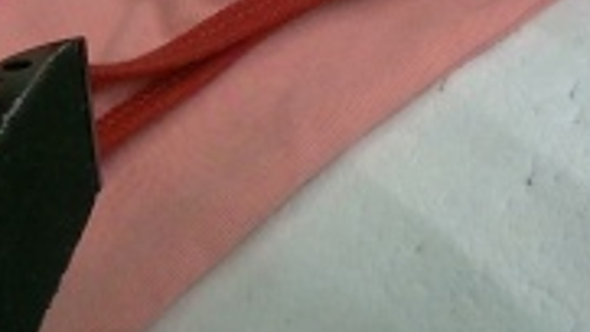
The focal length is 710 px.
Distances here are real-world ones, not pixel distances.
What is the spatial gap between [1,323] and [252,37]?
95 mm

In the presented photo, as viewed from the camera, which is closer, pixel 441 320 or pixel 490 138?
pixel 441 320

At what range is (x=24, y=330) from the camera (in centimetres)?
7.8

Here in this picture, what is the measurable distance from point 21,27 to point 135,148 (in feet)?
0.14

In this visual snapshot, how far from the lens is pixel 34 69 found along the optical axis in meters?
0.08

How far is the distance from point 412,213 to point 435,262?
1.1 cm

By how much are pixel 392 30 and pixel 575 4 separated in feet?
0.16

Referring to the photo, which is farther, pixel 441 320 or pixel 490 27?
pixel 490 27

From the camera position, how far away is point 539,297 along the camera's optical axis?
5.04 inches

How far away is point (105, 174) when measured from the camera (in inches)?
5.46

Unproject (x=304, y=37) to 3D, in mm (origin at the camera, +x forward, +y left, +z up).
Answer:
(157, -2, 29)

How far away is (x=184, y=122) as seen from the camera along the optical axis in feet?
0.47

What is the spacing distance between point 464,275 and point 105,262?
0.06 metres

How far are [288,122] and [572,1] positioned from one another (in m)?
0.08

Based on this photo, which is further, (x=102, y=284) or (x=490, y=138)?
(x=490, y=138)

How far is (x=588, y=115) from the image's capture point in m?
0.15

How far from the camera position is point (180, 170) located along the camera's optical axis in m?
0.14

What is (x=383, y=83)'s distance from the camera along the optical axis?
153 mm

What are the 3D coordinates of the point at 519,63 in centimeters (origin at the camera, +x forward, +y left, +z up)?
(16.1, -5.1, 2.4)

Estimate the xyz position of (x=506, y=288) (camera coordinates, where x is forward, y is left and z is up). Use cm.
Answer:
(12.9, -3.7, -2.1)

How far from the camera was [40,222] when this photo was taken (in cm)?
8.2
